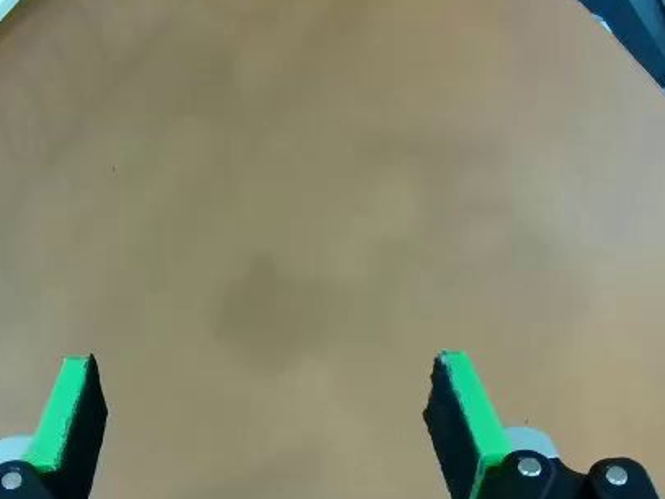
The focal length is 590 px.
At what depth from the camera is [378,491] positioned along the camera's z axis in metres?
0.309

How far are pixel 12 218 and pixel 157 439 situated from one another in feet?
0.442

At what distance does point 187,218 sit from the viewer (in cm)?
29.4

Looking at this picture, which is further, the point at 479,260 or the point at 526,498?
the point at 479,260

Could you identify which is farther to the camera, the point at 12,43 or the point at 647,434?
the point at 647,434

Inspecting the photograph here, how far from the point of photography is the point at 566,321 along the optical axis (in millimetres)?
351

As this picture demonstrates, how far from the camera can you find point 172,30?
0.982 feet

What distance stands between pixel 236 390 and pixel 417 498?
0.401 ft

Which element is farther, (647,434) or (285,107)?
(647,434)

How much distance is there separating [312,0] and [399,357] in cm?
20.8

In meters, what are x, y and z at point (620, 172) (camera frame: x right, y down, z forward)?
(0.200, -0.051, 0.375)

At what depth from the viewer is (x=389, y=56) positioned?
333mm

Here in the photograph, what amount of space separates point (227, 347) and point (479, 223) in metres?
0.160

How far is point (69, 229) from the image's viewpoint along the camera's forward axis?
0.277 metres

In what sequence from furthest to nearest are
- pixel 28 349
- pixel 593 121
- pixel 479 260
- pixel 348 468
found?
pixel 593 121 → pixel 479 260 → pixel 348 468 → pixel 28 349

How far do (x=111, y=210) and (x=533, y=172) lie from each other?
0.815 ft

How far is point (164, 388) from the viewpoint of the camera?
0.283 meters

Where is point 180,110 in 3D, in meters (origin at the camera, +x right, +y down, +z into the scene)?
(-0.079, -0.073, 0.297)

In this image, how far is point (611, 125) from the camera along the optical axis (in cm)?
37.7

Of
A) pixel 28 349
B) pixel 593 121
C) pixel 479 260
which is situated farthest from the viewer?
pixel 593 121

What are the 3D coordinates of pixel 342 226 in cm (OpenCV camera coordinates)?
(0.5, -1.2, 31.6)

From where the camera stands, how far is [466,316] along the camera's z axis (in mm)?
332

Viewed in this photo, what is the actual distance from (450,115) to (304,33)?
0.098 meters
